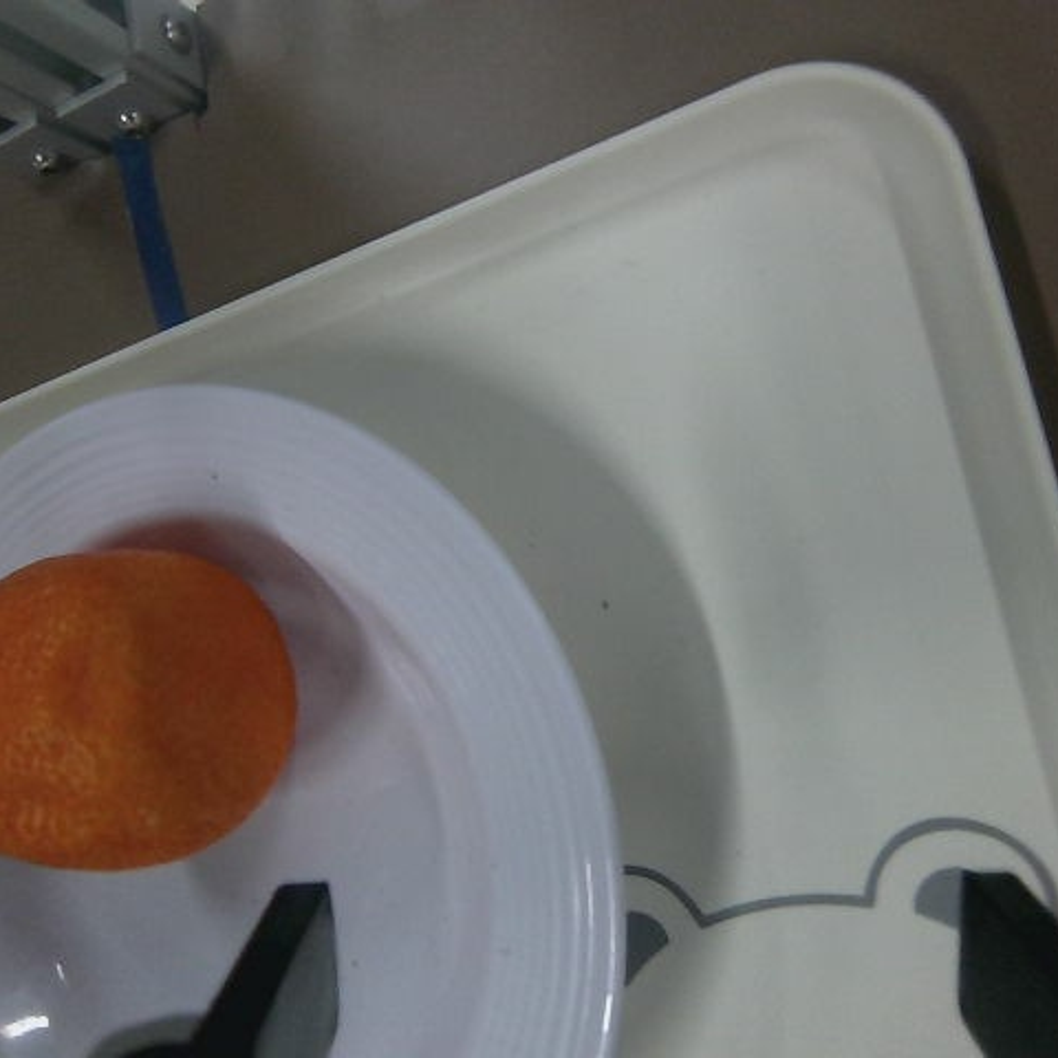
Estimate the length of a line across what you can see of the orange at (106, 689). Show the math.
Actual span ≈ 6.3 cm
Opposite edges: (94, 555), (122, 866)
Span in pixels = sqrt((122 - 94)^2 + (866 - 555)^2) = 312 px
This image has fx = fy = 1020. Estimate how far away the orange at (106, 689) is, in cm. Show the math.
Depth = focal length * actual span / span in pixels = 1020 * 6.3 / 312 = 20.6 cm
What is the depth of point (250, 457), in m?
0.233
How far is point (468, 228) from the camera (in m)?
0.239
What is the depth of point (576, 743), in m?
0.205
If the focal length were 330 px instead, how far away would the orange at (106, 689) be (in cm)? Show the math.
Depth = focal length * actual span / span in pixels = 330 * 6.3 / 312 = 6.7 cm
